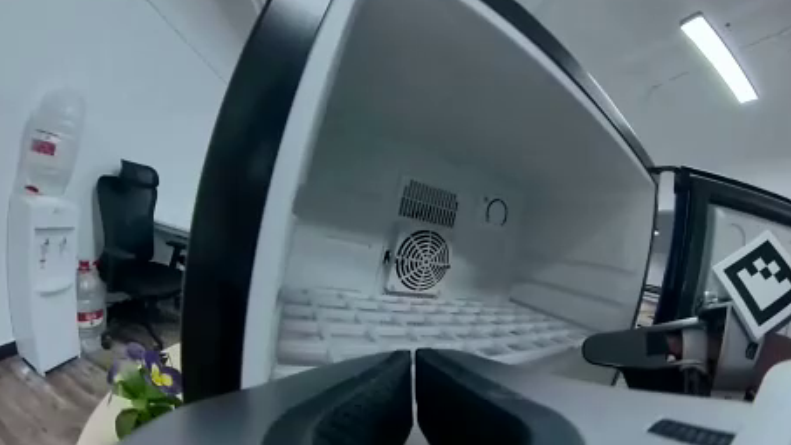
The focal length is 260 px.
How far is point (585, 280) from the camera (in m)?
0.312
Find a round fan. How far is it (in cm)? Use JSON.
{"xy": [423, 252], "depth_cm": 33.6}
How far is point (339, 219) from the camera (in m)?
0.295
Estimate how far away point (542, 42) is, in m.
0.132
